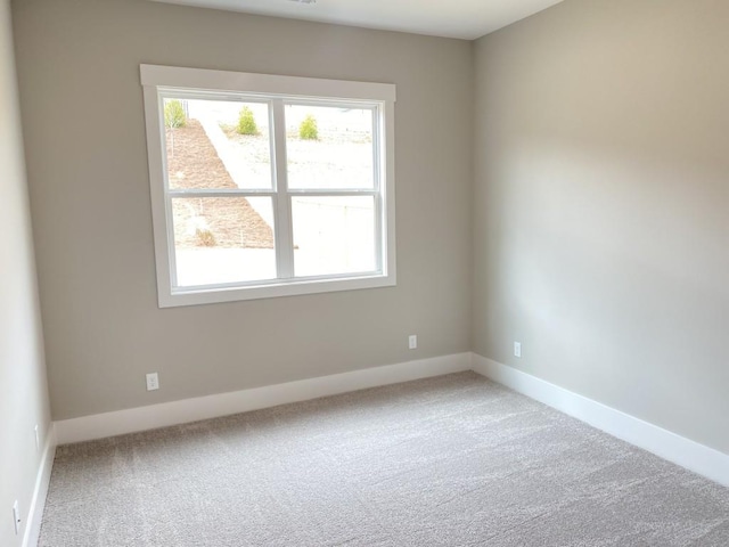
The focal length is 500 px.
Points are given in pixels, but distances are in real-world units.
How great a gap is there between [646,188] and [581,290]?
79 cm

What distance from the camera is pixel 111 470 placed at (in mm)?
2885

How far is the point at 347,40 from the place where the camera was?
3773 mm

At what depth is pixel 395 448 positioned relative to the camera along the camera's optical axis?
3086 millimetres

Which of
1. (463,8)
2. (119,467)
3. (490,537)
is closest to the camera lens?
(490,537)

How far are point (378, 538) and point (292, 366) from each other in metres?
1.78

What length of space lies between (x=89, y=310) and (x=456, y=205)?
114 inches

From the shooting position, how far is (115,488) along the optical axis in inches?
106

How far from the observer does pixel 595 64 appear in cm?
316

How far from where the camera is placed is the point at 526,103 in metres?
3.71

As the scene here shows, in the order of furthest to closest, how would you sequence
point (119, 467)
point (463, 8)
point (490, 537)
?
point (463, 8), point (119, 467), point (490, 537)

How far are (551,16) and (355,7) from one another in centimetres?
134

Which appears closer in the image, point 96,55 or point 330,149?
point 96,55

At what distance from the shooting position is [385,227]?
405cm

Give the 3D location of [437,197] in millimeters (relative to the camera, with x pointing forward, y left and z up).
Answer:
(4234, -619, 638)

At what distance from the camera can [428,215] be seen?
421 cm

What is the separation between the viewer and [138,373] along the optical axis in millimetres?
3383

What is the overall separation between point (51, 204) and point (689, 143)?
3667 mm

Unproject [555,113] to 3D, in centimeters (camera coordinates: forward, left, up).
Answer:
(349, -132, 111)

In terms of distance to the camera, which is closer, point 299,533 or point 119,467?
point 299,533

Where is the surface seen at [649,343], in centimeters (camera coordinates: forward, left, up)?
(296, -168, -41)

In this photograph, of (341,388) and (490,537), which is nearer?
(490,537)

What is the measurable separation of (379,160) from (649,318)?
223cm
